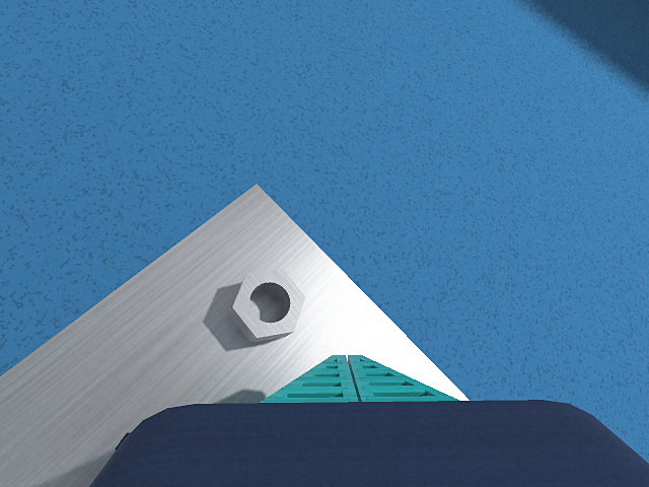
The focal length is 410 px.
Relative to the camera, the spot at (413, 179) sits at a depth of 226 mm.
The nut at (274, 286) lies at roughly 167 mm from the camera.
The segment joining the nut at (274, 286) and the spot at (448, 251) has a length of 101 mm.
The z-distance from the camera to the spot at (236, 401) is 156 mm.
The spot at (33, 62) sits 178 mm from the camera.
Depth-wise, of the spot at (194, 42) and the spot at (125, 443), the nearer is the spot at (125, 443).
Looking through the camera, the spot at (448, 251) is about 217 mm away.
